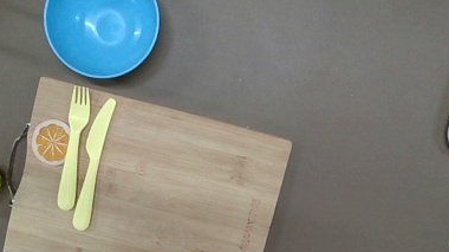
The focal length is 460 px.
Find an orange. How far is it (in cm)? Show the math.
Pixel: (51, 131)
Opposite edges: (45, 162), (54, 120)
Size in pixels = sqrt((54 - 45)^2 + (162 - 120)^2) = 43 px
True size: about 5.6 cm
Distance = focal length * true size / size in pixels = 460 * 5.6 / 43 = 59.9 cm
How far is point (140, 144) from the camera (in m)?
0.582
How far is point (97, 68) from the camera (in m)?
0.557
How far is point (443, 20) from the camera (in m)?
0.580
